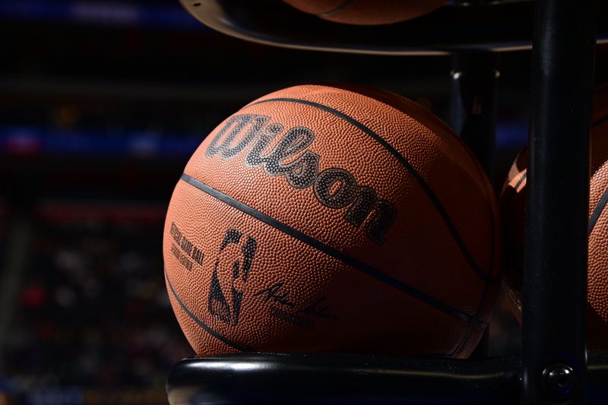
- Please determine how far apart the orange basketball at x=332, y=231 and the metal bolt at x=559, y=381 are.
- 18.9 cm
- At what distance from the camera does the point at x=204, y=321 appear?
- 86.0 cm
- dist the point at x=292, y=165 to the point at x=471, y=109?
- 20.9 cm
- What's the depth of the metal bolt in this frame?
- 74.4 cm
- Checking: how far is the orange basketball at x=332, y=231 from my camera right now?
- 82.0 cm
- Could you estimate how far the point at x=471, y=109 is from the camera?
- 97.9 cm
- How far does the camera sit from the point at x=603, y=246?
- 84.1 cm
